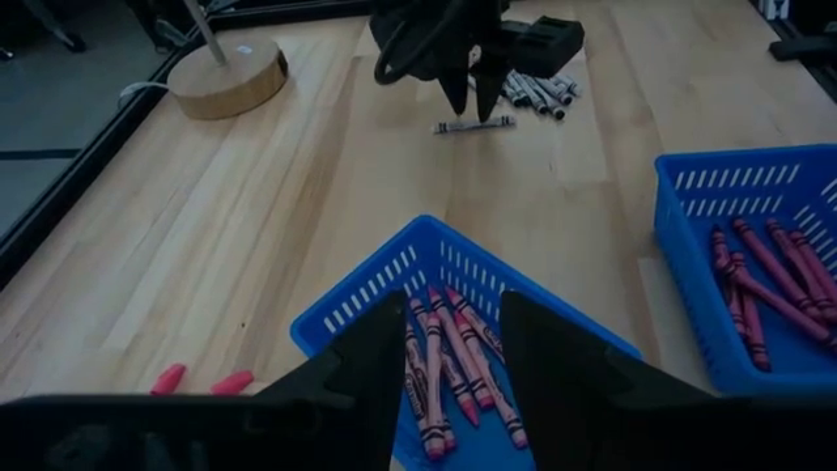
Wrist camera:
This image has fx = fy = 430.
How should I move, left or right, to get my gripper in line with the tilted blue tray at pixel [379, 283]?
left
Along the approach vector, what's the offset from the TCP to the tilted blue tray at pixel [379, 283], in meters? Number only.
0.147
